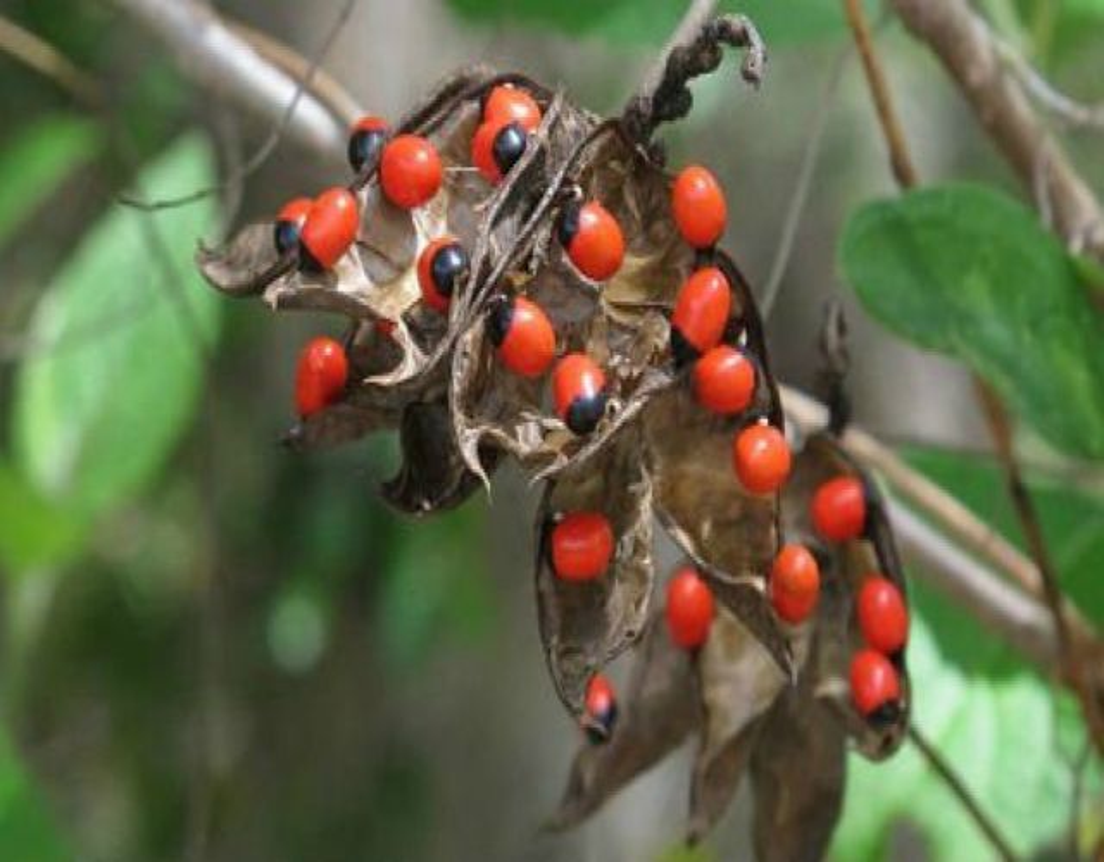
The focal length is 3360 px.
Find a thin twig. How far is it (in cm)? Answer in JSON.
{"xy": [1044, 564], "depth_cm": 28.0}
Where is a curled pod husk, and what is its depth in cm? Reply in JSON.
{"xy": [846, 592], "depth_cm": 24.9}
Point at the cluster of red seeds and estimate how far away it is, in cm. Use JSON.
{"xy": [590, 385], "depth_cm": 20.8}
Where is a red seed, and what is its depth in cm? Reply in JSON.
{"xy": [699, 312], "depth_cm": 21.2}
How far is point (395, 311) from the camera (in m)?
0.22
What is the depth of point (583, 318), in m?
0.21
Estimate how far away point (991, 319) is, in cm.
26.8
